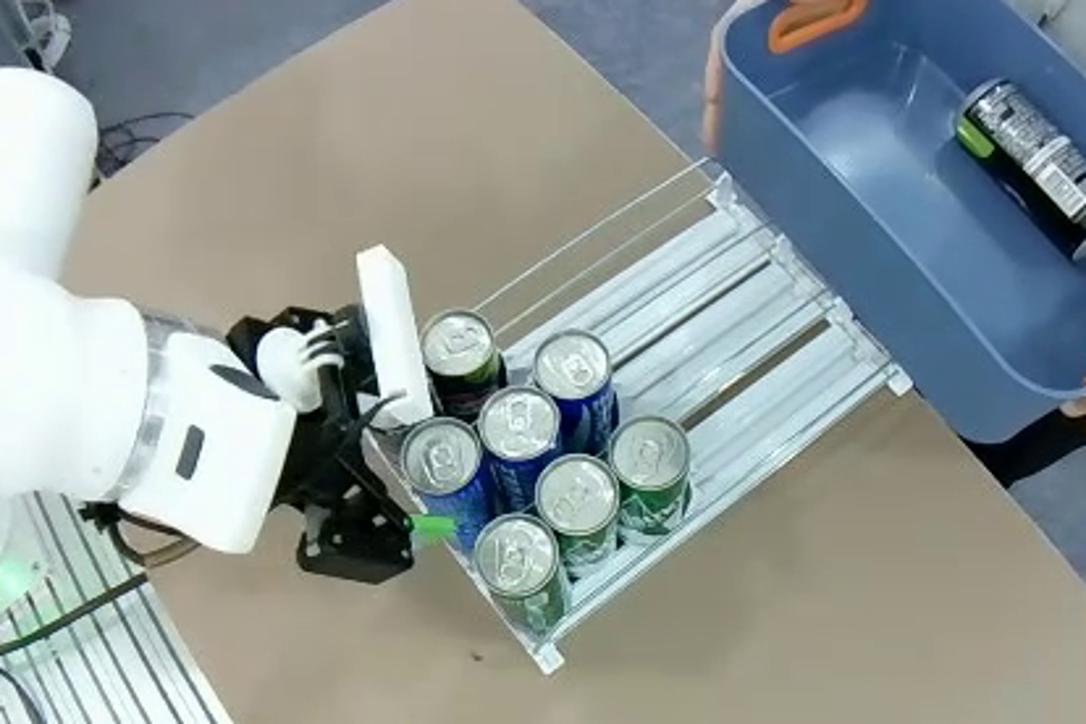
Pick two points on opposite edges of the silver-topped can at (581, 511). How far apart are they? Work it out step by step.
True size ≈ 4.5 cm
Endpoints: (551, 527), (616, 494)
Size in pixels = √((616 - 551)² + (527 - 494)²) = 73 px
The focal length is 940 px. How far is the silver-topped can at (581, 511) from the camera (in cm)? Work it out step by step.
Depth = focal length · true size / size in pixels = 940 · 4.5 / 73 = 57.9 cm
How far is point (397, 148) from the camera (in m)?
0.825
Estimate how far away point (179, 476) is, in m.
0.347
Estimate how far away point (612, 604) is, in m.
0.698
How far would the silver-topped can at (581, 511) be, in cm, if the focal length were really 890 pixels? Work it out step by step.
Depth = focal length · true size / size in pixels = 890 · 4.5 / 73 = 54.9 cm
